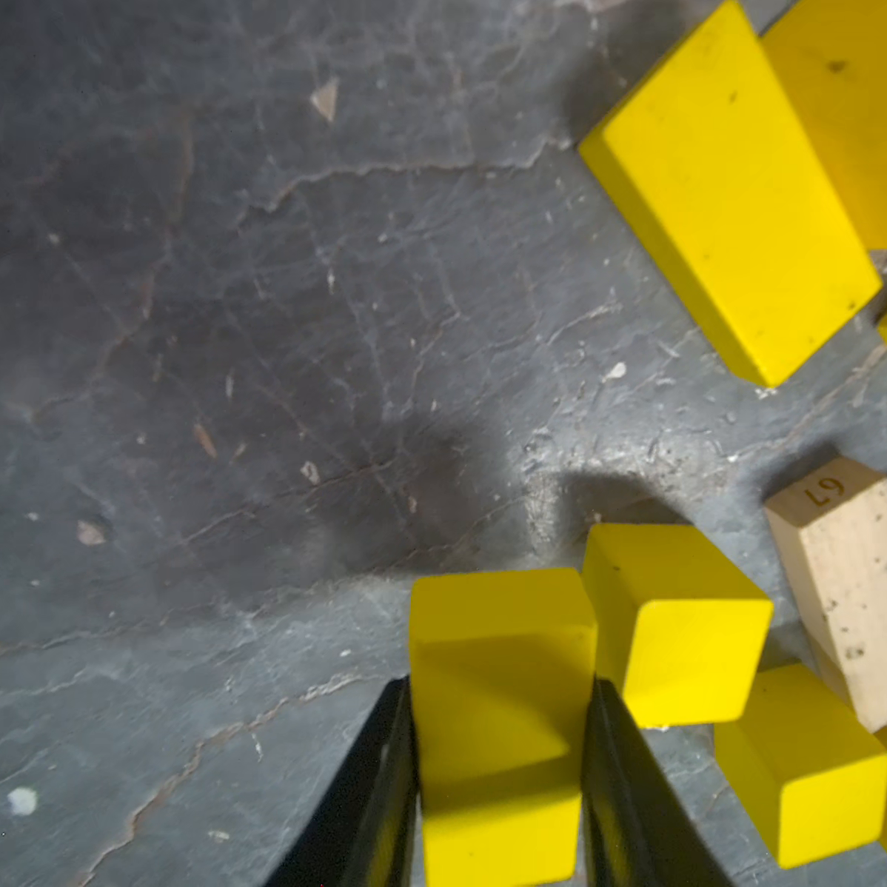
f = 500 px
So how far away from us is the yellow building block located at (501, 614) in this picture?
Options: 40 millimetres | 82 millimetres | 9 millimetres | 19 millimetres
82 millimetres
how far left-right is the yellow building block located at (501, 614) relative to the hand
1 millimetre right.
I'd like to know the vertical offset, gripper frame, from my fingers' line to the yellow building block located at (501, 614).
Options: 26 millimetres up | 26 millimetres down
26 millimetres up
